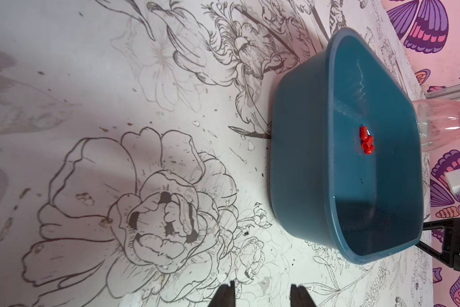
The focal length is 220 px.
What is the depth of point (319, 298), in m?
0.231
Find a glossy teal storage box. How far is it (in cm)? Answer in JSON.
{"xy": [348, 199], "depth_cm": 26.7}
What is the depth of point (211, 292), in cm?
14.7
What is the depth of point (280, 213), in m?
0.174
